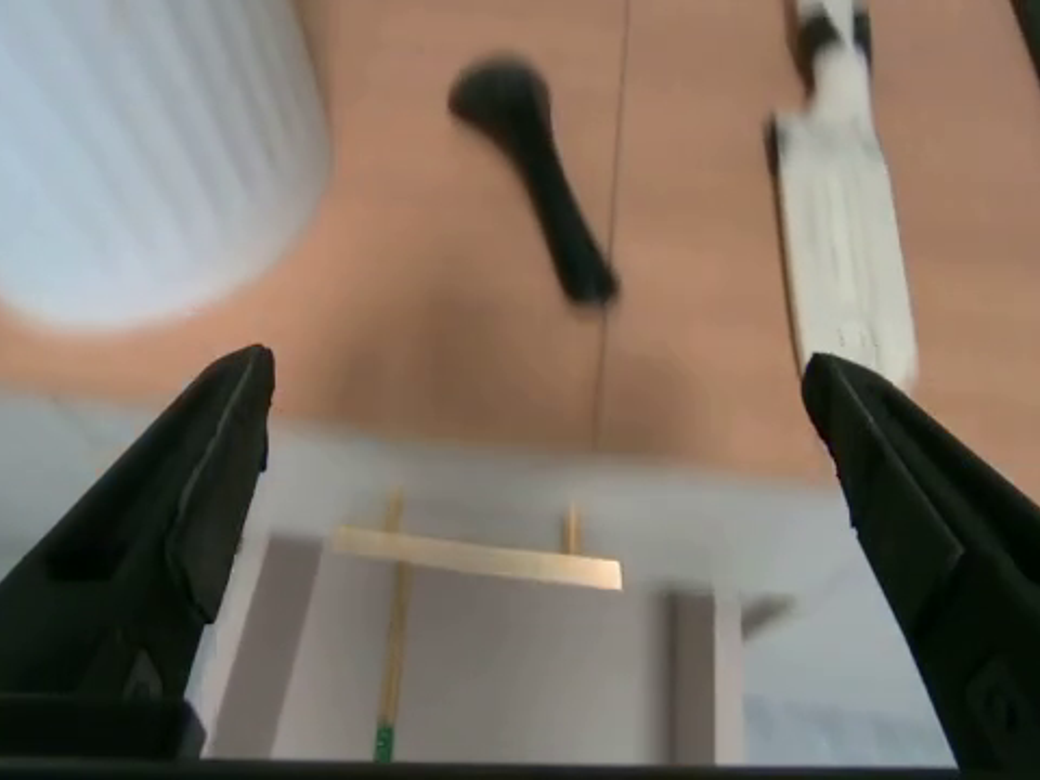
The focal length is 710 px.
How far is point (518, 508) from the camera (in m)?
0.296
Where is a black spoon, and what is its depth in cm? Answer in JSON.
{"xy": [521, 107], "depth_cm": 31.3}
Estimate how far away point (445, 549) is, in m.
0.348
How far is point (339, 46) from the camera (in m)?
0.381
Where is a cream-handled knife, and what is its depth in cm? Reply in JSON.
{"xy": [848, 282], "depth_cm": 27.7}
